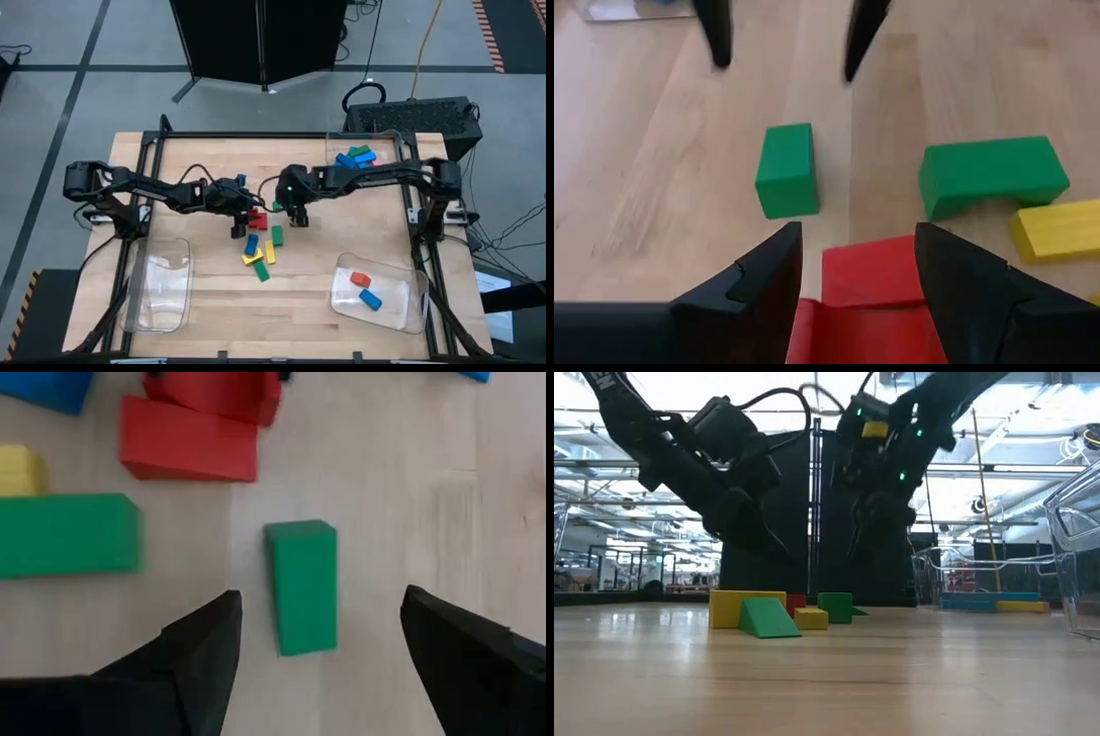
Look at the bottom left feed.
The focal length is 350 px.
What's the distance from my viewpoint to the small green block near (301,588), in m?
0.157 meters.

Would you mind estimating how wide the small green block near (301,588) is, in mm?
30 millimeters.

